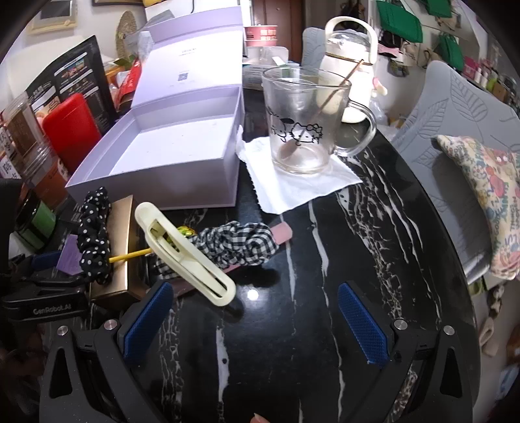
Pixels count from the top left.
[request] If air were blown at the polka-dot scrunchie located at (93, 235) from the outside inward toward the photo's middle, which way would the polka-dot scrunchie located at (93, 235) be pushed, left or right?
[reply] right
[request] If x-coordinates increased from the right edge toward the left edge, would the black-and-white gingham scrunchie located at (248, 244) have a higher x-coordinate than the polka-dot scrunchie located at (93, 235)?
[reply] no
